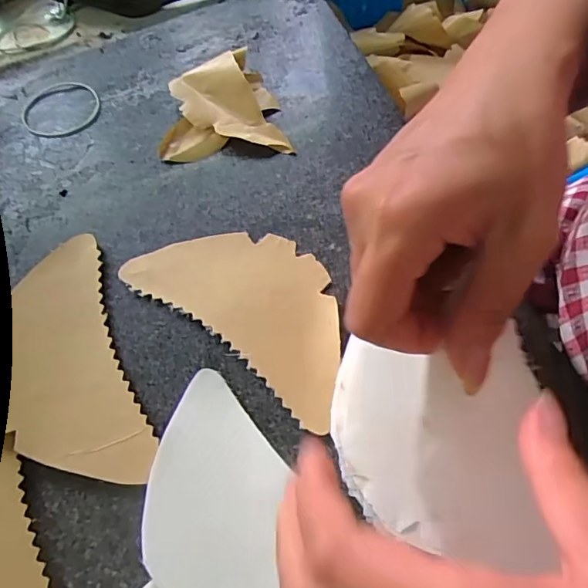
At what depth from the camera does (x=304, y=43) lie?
38.3 centimetres

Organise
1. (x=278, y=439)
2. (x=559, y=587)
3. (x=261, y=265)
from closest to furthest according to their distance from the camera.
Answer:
(x=559, y=587) < (x=278, y=439) < (x=261, y=265)

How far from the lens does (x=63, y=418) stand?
263 mm

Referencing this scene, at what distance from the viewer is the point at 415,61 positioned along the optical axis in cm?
54.9

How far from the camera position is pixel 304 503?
0.16 metres

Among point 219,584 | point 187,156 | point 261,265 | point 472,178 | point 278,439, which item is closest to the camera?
point 472,178

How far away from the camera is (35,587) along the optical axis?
23.2 cm

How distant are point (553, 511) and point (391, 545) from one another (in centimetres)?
5.4

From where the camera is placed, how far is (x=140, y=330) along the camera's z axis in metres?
0.29

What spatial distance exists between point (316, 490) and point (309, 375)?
0.364 feet

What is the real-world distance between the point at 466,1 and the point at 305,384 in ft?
2.20

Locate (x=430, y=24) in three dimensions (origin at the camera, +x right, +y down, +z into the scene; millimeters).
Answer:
(159, -316, 598)

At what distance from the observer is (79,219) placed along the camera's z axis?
32.9 centimetres

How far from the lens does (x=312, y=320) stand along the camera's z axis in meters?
0.28

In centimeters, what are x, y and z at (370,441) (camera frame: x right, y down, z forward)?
(3.6, 7.0, 24.3)

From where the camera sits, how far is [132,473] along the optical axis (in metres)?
0.26

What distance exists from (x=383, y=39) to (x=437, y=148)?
47.4 centimetres

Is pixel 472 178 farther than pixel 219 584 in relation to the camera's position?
No

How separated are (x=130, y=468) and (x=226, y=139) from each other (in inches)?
8.31

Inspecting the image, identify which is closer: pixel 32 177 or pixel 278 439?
pixel 278 439

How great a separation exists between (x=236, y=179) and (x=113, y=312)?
0.12m

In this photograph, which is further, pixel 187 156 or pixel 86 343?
pixel 187 156

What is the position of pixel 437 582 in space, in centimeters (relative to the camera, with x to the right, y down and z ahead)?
(3.7, 7.5, 13.2)
